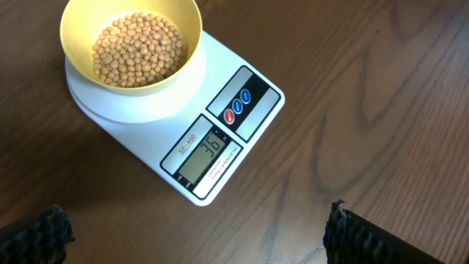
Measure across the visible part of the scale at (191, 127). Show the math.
Physical size: about 15.0 cm
Opposite edges: (126, 146), (214, 38)
Apparent size = sqrt((214 - 126)^2 + (146 - 38)^2) = 139 px
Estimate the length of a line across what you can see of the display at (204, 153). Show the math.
Physical size: about 5.1 cm
Opposite edges: (185, 177), (218, 137)
Apparent size = sqrt((218 - 185)^2 + (177 - 137)^2) = 52 px
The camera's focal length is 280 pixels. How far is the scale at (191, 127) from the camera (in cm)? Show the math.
Depth = focal length * physical size / apparent size = 280 * 15.0 / 139 = 30.2 cm
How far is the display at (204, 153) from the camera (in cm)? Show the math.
Depth = focal length * physical size / apparent size = 280 * 5.1 / 52 = 27.5 cm
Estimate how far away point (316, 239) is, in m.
0.27
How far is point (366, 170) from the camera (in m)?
0.29
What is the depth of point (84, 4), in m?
0.25
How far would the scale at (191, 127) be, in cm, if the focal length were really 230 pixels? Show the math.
Depth = focal length * physical size / apparent size = 230 * 15.0 / 139 = 24.8 cm
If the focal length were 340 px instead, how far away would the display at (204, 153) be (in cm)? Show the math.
Depth = focal length * physical size / apparent size = 340 * 5.1 / 52 = 33.3 cm
